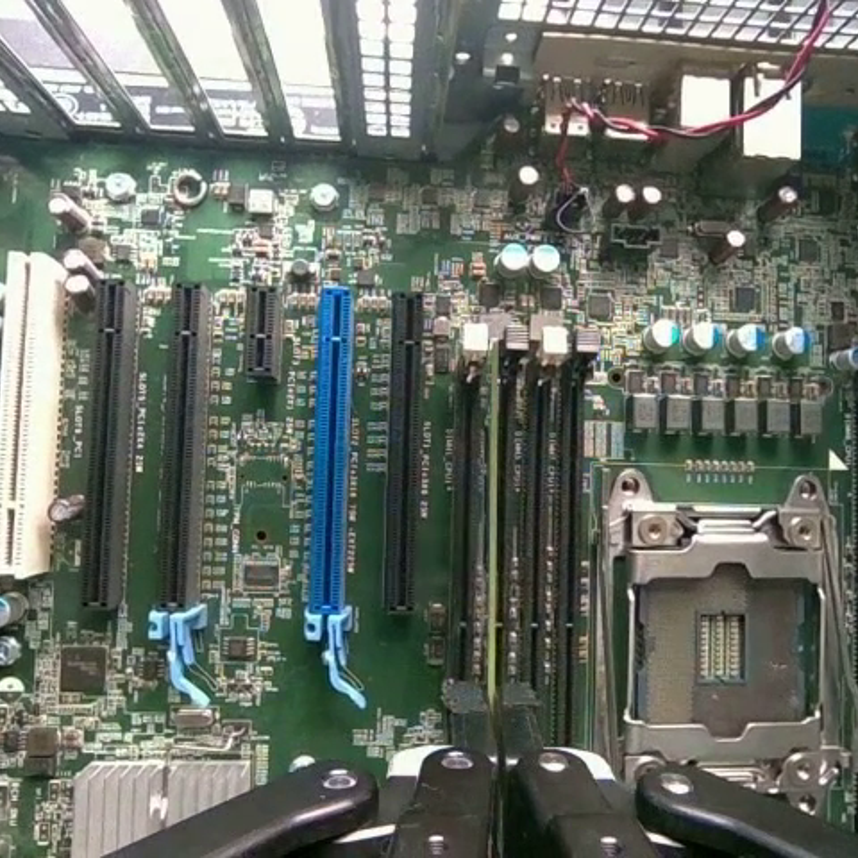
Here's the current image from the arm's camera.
Operator: Any idea how wide the empty CPU socket located at [717, 626] is? Write numbers in words.
Robot: five centimetres
